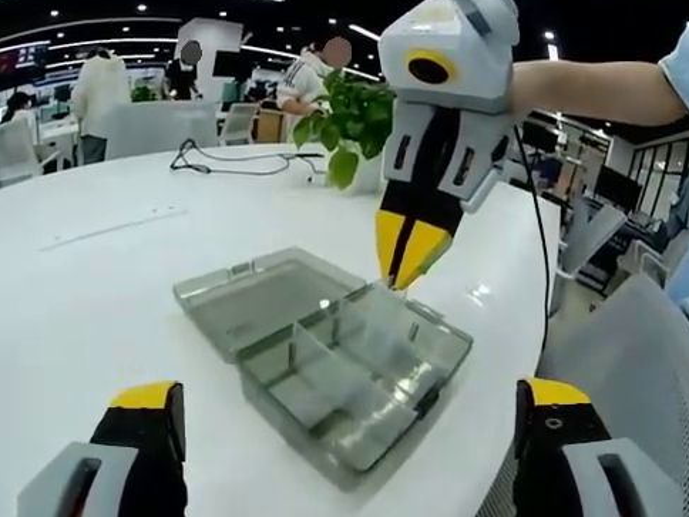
**Question:** I want the one farther from the camera, the surface at column 531, row 351 or the box near column 312, row 406.
**Answer:** Probably the surface at column 531, row 351.

**Question:** Please tell me the depth of the surface at column 285, row 44 as seen from the camera.
**Answer:** I'd estimate 4615 mm.

**Question:** dist the surface at column 285, row 44 to the box near column 312, row 406?
**Answer:** Looks like 6178 mm.

